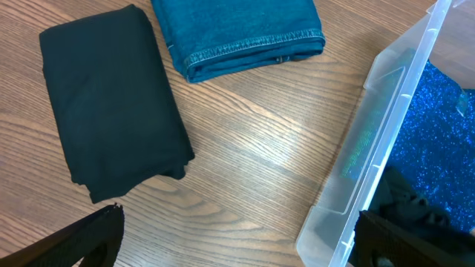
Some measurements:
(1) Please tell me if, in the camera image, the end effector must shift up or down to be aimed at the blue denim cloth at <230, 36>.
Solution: Up.
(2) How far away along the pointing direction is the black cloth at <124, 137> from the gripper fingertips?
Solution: 19.6 cm.
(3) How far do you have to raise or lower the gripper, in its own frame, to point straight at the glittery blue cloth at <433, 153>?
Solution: Down: 10.1 cm.
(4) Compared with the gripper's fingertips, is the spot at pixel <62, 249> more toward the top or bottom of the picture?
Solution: Bottom.
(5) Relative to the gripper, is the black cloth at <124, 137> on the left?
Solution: Yes.
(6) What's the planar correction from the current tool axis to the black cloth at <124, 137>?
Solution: Left: 14.2 cm; down: 6.3 cm.
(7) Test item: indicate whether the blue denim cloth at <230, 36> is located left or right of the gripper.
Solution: Left.
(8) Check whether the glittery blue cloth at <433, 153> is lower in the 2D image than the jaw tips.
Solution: No.
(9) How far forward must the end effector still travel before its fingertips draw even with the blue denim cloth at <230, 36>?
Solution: 26.2 cm.
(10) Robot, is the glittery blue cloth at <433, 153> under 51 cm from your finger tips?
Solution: Yes.
